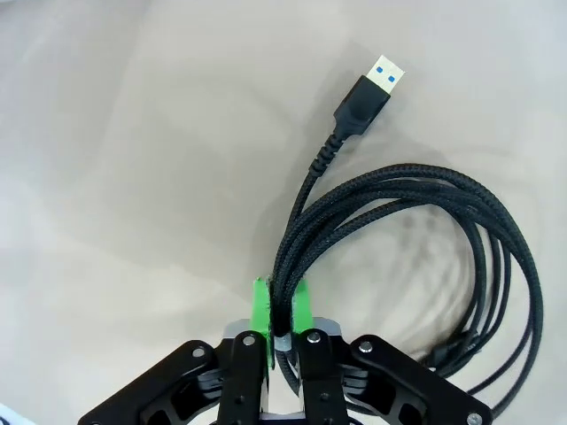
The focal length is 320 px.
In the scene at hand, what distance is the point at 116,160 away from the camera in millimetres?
138

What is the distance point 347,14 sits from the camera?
4.72 inches

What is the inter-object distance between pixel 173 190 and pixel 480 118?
0.506 ft

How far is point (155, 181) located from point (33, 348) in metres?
0.18

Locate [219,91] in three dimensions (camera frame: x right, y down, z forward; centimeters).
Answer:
(-2.7, -5.5, 13.0)

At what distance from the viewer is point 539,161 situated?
14.0 cm

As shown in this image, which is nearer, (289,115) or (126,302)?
(289,115)

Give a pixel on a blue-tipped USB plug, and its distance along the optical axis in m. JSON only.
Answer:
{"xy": [373, 88], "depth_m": 0.119}

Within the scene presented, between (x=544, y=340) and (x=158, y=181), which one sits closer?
(x=158, y=181)

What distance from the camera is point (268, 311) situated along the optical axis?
127 mm

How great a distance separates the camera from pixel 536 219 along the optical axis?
151 millimetres

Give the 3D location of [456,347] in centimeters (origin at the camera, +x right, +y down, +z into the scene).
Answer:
(10.9, 8.0, 16.9)

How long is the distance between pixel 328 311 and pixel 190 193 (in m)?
0.09

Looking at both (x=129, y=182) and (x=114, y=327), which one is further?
(x=114, y=327)

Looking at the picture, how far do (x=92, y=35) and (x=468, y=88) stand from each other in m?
0.18

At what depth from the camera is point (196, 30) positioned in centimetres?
12.1

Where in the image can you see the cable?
[415,192]

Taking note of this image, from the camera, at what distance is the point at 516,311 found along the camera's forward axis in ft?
0.56

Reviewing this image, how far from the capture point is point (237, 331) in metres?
0.12
